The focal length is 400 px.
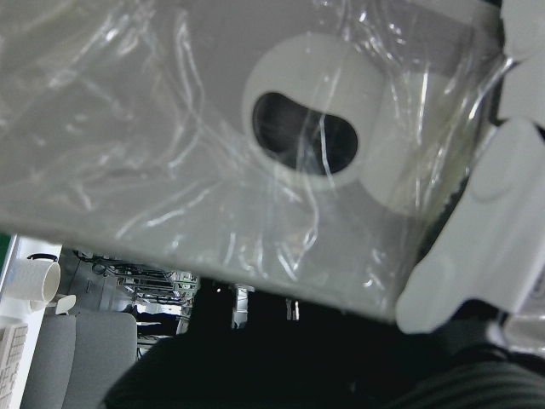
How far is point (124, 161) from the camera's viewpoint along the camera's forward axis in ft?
0.428

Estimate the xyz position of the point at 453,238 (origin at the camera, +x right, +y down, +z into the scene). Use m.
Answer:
(0.048, 0.008, 0.106)

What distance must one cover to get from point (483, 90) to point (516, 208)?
38mm

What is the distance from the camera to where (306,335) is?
112mm

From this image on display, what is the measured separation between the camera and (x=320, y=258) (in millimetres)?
122

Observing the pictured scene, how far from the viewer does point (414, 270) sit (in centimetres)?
11.3

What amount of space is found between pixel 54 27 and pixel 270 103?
0.078 meters

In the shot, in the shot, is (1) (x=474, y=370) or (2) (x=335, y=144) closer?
(1) (x=474, y=370)

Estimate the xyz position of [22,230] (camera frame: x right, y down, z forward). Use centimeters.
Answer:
(-8.1, 0.7, 12.7)

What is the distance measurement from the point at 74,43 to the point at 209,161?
0.063 m

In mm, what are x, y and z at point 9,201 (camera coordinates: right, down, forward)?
(-85, -2, 127)

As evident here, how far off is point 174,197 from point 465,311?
9.2 cm

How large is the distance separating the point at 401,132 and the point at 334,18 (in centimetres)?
4.4

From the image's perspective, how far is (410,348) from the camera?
0.106 m

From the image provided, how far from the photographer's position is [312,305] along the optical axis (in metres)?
0.130

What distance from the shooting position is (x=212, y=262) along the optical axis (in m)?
0.121

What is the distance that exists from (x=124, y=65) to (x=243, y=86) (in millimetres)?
41

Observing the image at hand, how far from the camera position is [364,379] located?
0.103m

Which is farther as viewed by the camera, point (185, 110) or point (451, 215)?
point (185, 110)

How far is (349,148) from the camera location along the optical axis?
0.417 ft

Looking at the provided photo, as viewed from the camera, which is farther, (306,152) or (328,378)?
(306,152)
